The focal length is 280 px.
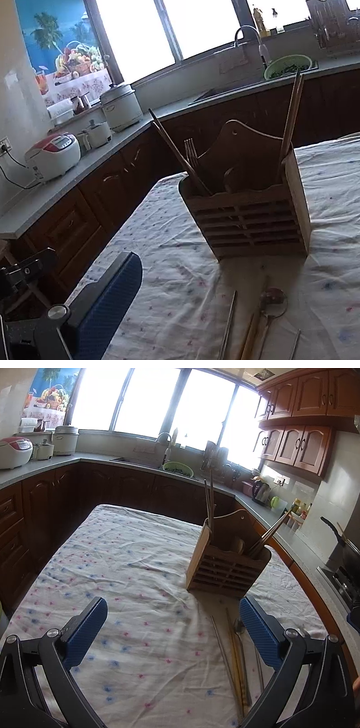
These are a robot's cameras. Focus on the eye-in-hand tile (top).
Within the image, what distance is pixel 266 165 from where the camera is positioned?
35.1cm

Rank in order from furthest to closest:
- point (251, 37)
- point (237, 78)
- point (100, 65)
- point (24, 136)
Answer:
1. point (100, 65)
2. point (237, 78)
3. point (251, 37)
4. point (24, 136)

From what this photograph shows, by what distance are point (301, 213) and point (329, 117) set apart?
1193 mm

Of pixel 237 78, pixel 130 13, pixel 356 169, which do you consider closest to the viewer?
pixel 356 169

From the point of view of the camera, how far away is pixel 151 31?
2243mm

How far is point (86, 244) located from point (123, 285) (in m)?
1.25

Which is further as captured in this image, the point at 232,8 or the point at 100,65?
the point at 100,65

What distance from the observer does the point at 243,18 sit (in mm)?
1855

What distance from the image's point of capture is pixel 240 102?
1.46 m

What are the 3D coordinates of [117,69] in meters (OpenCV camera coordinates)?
(-0.664, -1.061, 2.538)

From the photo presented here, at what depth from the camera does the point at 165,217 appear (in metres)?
0.62

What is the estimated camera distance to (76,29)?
2166 millimetres

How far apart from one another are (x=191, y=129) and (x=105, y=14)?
1.71 meters

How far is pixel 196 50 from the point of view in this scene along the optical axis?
2179 mm

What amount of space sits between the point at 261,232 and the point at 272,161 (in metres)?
0.10

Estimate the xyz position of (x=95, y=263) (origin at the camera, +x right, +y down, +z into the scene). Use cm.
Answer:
(-19.4, 17.9, 57.3)

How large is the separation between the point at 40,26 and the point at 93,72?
0.71 metres

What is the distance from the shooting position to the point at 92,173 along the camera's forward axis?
4.440 feet

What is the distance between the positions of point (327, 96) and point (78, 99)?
5.773 ft

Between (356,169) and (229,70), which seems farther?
(229,70)

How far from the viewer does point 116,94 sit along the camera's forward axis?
1.87 m

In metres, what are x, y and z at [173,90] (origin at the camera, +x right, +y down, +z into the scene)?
(-0.076, -0.745, 2.262)
